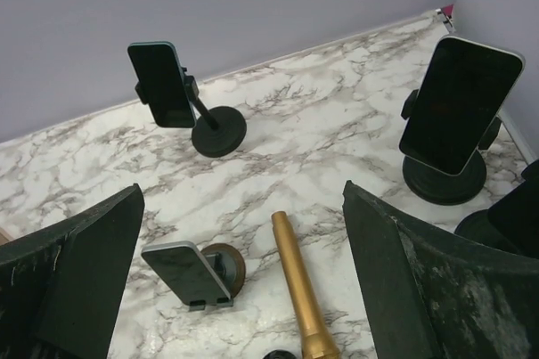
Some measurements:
Operator: Suppose this picture is shown in a mirrored, selfie-style preview. Does the low phone seen at [177, 263] appear on the left or right side of the gold cylinder seen at [318, 345]?
Robot: right
Operator: If this photo were rotated 180 degrees, which side of the gold cylinder seen at [318, 345] would the low phone seen at [177, 263] be on: left or right?
Robot: right
